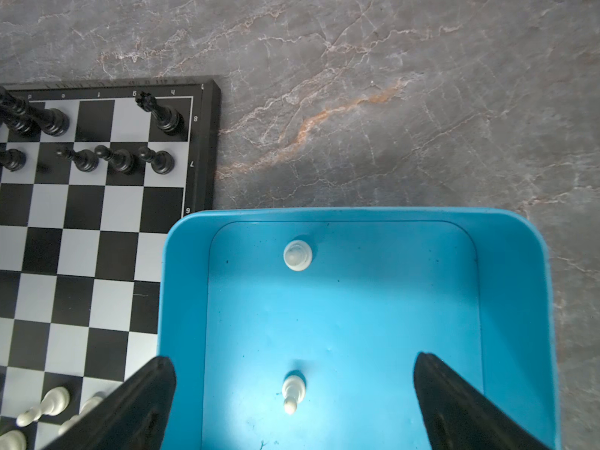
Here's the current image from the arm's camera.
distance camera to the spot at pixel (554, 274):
6 inches.
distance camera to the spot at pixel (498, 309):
6 inches.
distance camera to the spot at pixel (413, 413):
6 inches.
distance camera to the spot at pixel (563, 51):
7 inches.
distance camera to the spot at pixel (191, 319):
6 inches.
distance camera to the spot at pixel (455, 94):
7 inches.
